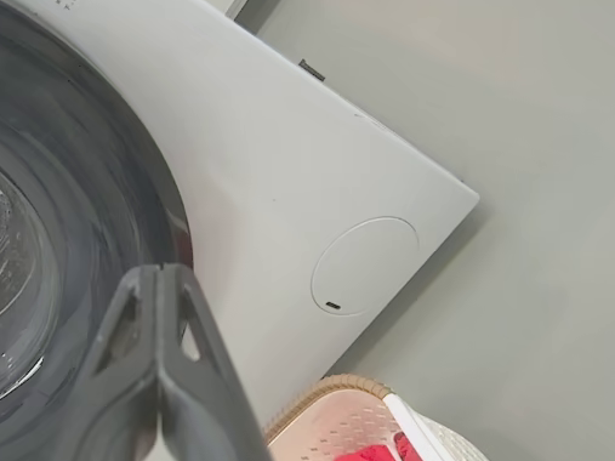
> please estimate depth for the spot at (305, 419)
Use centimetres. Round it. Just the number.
49
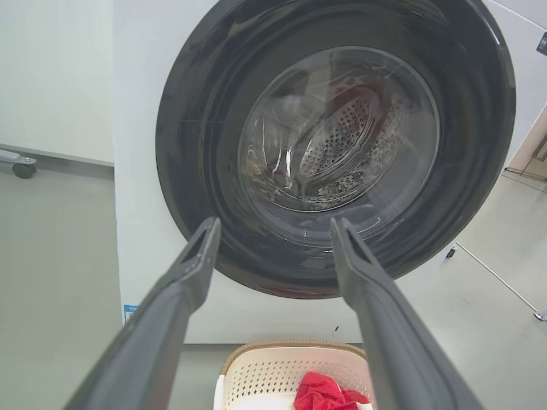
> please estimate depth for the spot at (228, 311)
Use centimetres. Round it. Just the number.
55
